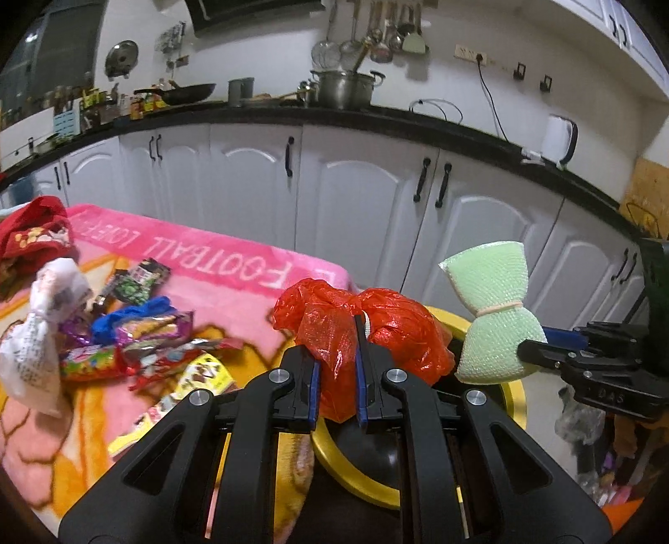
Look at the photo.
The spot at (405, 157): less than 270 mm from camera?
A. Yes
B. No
B.

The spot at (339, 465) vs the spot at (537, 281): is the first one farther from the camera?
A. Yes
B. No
B.

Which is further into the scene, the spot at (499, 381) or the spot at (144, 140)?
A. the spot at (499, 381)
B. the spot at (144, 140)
B.

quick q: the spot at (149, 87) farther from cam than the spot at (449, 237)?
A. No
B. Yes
B.

